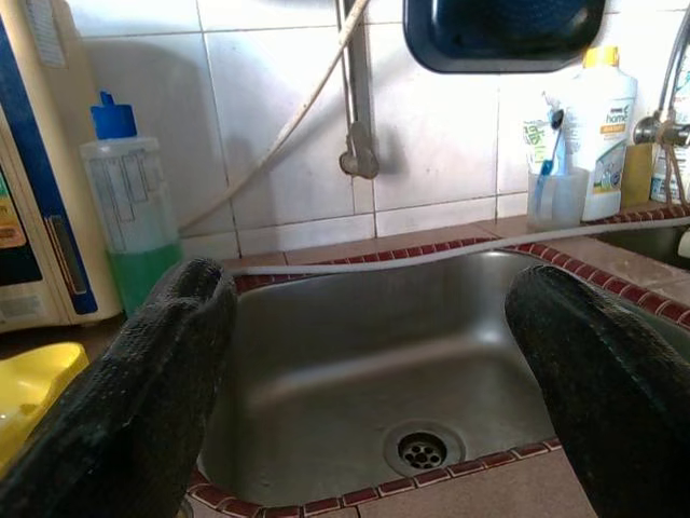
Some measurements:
To reach the drain, the yellow bowl seen at (x=35, y=377) would have to move horizontally in the image, toward the right.
Horizontal move in the image needed to bring the drain to the green-filled bottle: left.
Toward the drain, the green-filled bottle must move in the image in this vertical direction: down.
Toward the yellow bowl seen at (x=35, y=377), the green-filled bottle must move in the image in this vertical direction: down.
the depth move for the drain to reach the yellow bowl seen at (x=35, y=377), relative to the camera, is closer
